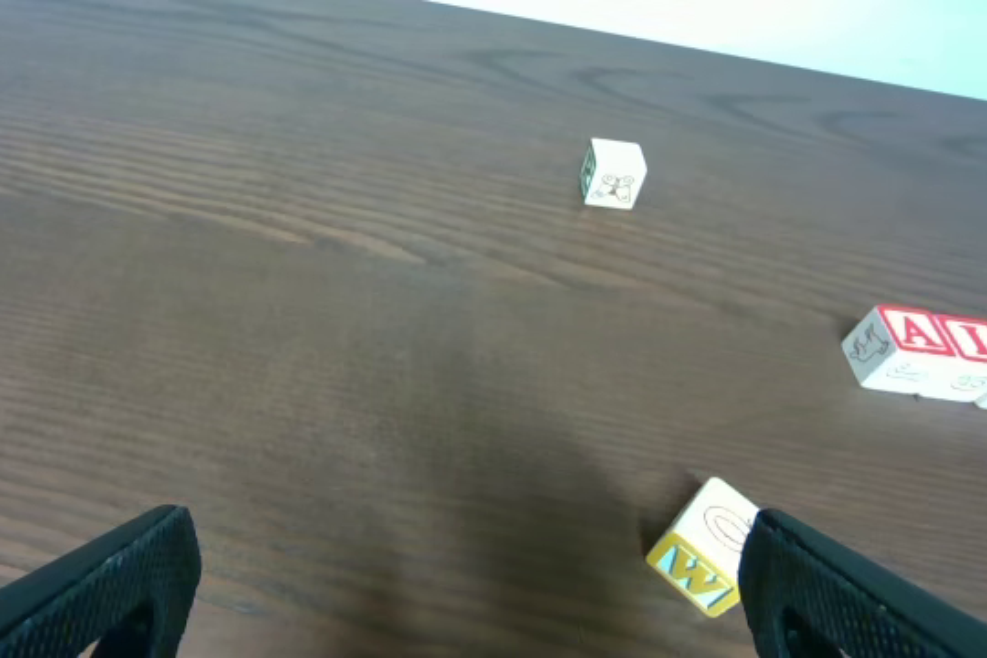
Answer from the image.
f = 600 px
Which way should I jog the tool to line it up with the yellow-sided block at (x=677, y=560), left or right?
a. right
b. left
a.
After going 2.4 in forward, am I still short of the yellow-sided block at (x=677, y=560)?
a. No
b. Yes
b.
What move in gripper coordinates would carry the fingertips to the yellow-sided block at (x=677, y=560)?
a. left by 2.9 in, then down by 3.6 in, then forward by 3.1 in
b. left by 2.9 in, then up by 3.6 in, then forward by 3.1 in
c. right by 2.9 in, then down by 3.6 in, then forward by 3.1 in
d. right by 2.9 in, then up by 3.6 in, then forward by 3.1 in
c.
